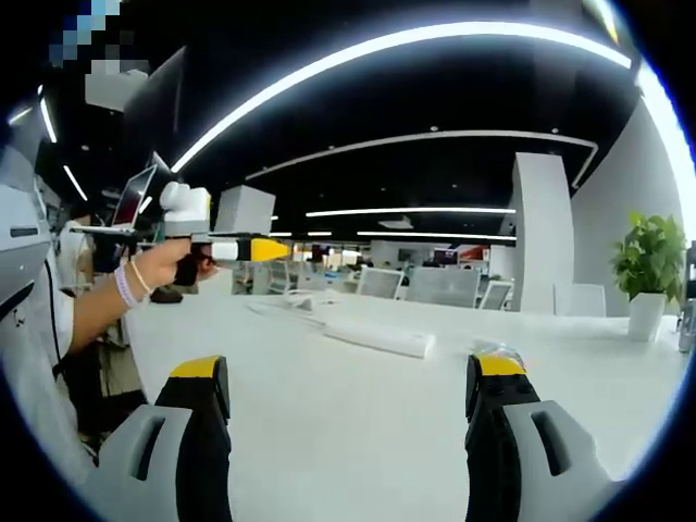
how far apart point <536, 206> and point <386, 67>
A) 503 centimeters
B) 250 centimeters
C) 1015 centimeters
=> B
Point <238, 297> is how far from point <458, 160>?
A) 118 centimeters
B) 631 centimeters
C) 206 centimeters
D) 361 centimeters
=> D
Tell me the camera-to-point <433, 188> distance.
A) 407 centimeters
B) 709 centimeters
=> A
